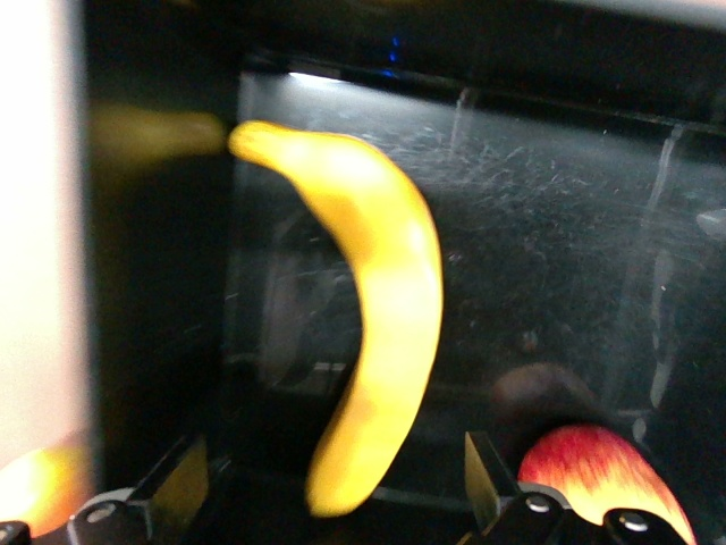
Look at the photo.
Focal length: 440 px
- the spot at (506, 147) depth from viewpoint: 19.2 cm
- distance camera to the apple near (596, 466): 20.0 cm
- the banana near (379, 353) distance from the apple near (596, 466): 11.4 cm
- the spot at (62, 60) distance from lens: 9.9 cm
